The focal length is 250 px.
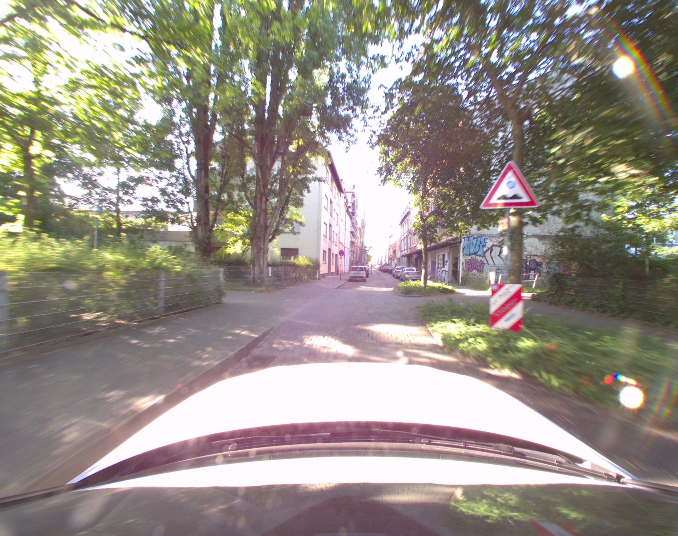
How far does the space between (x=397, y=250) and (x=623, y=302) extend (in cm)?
6364

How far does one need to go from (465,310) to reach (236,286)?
10.7 m

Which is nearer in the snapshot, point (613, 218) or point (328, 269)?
point (613, 218)

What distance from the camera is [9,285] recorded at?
3.32m

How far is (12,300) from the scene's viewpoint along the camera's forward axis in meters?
3.65

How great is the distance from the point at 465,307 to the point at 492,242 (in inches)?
665

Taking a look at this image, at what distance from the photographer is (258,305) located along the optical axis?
27.3 ft

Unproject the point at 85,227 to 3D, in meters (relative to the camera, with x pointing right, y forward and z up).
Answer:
(-15.28, 15.00, 2.25)

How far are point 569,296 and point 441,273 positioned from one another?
655 inches

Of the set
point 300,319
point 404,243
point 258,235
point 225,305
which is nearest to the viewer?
point 300,319

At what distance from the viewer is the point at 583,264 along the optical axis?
9.87 m

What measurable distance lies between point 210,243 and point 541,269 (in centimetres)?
2370

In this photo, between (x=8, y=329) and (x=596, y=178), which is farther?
(x=596, y=178)

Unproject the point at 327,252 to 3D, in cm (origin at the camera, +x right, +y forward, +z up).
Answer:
(-179, 2716, 143)

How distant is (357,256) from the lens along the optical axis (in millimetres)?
58706

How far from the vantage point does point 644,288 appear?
727 centimetres

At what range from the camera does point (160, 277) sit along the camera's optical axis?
582 centimetres

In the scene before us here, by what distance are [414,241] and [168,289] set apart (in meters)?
41.8

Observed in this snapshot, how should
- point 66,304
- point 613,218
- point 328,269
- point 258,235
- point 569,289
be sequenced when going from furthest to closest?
point 328,269 > point 613,218 > point 258,235 > point 569,289 > point 66,304

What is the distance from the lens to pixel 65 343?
3.81m

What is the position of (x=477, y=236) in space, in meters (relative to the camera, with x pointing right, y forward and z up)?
(10.72, 20.27, 2.34)

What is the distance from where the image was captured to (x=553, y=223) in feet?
64.9
